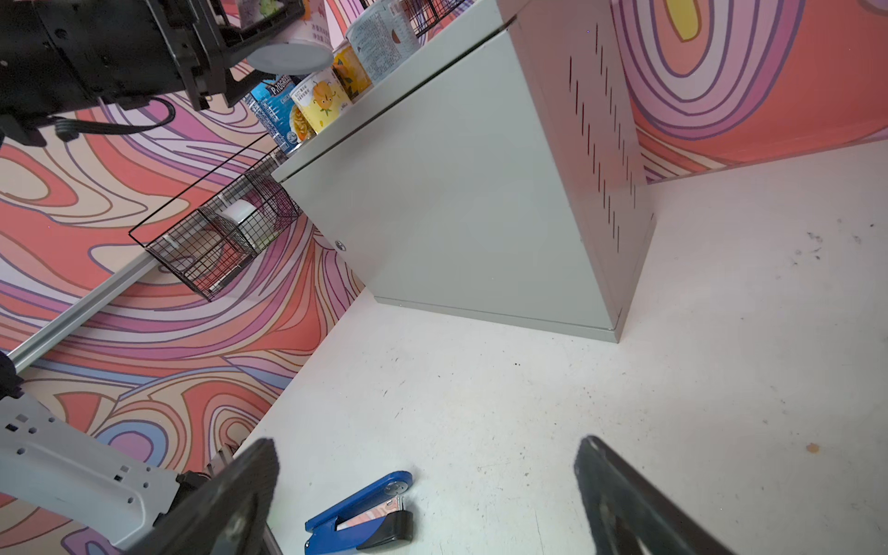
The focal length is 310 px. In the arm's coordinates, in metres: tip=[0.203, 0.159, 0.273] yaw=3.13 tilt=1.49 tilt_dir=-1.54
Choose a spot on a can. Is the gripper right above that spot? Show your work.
Can: pixel (380, 35)
Going straight down, the gripper lands: below the image
Offset right in the image ~ 0.025 m
Offset up in the image ~ 0.376 m
Image right, in the arm's axes = (cos(yaw), sin(yaw)) = (cos(3.13), sin(3.13)) = (-1.000, 0.012)
Image up, in the arm's axes = (-sin(yaw), cos(yaw)) = (-0.012, -1.000)
Move = offset right * image right + offset up * image up = 0.025 * (-1.000, 0.012) + 0.376 * (-0.012, -1.000) = (-0.030, -0.376) m
New position = tip + move = (0.203, 0.159) + (-0.030, -0.376) = (0.173, -0.217) m
Length of the move = sqrt((-0.030)**2 + (-0.376)**2) = 0.377 m
Lined up (within 0.02 m)? 0.377 >= 0.02, so no
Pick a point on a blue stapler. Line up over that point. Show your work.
Blue stapler: pixel (384, 530)
Going straight down, the gripper lands: below the image
Offset right in the image ~ -0.192 m
Offset up in the image ~ 0.098 m
Image right, in the arm's axes = (cos(yaw), sin(yaw)) = (cos(3.13), sin(3.13)) = (-1.000, 0.012)
Image up, in the arm's axes = (-sin(yaw), cos(yaw)) = (-0.012, -1.000)
Move = offset right * image right + offset up * image up = -0.192 * (-1.000, 0.012) + 0.098 * (-0.012, -1.000) = (0.191, -0.100) m
New position = tip + move = (0.203, 0.159) + (0.191, -0.100) = (0.394, 0.059) m
Length of the move = sqrt(0.191**2 + (-0.100)**2) = 0.216 m
Lined up before moving (within 0.02 m)? 0.216 >= 0.02, so no
